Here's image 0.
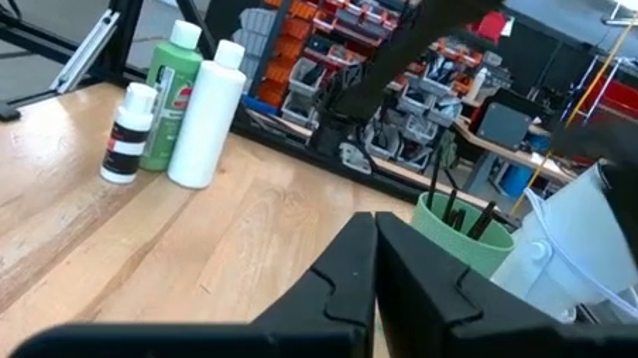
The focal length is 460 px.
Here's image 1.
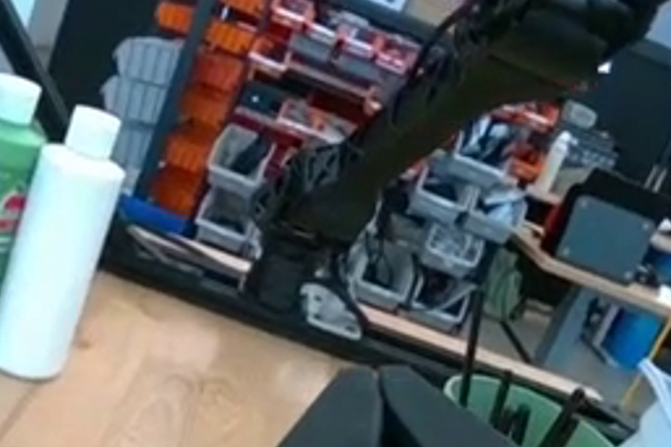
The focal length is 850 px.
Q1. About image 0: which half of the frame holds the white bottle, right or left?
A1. left

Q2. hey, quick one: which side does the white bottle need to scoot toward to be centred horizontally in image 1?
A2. right

